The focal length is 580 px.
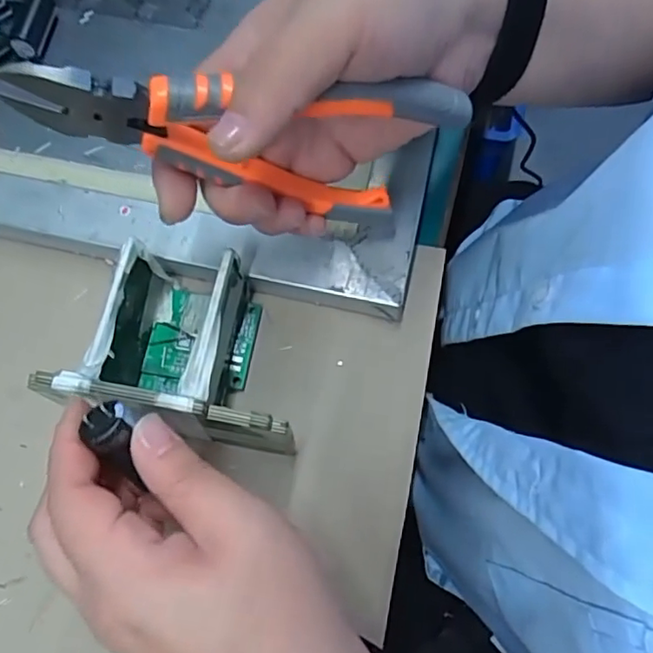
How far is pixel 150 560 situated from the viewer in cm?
17.6

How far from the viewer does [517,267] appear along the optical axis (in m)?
0.281

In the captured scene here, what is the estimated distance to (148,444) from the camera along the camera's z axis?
204 mm

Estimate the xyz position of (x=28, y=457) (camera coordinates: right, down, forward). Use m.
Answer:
(-0.145, 0.064, 0.280)

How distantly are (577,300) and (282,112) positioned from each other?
12.9 centimetres

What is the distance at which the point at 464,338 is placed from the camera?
343 mm

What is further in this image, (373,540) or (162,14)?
(162,14)

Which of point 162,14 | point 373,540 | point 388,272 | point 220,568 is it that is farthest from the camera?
point 162,14

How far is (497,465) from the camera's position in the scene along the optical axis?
0.230m

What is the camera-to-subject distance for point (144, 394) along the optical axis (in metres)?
0.223

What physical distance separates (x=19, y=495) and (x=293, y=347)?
0.148 meters

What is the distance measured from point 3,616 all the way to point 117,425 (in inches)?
5.19

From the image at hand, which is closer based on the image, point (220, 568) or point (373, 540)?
point (220, 568)

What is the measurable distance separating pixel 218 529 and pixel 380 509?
0.320ft

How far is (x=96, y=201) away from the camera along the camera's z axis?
0.303 metres

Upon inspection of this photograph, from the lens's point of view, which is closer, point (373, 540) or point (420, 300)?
point (373, 540)

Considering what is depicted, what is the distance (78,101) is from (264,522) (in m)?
0.149

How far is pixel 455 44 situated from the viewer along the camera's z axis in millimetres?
213

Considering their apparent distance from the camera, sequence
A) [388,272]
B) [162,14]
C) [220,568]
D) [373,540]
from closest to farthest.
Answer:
[220,568] < [373,540] < [388,272] < [162,14]

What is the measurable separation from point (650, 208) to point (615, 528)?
0.108 meters

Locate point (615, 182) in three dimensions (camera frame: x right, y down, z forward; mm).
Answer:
(110, -54, 223)

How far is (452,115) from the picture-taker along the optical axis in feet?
0.704

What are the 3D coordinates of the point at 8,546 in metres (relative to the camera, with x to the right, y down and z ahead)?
(-0.147, 0.102, 0.266)
